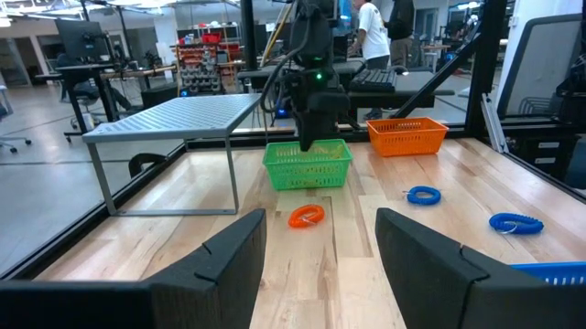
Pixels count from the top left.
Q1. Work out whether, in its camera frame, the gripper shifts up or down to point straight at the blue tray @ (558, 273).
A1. down

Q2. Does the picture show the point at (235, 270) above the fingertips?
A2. no

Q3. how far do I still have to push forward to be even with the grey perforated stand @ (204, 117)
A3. 381 millimetres

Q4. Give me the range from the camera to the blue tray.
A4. 235 millimetres

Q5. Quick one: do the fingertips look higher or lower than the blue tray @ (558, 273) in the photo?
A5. higher

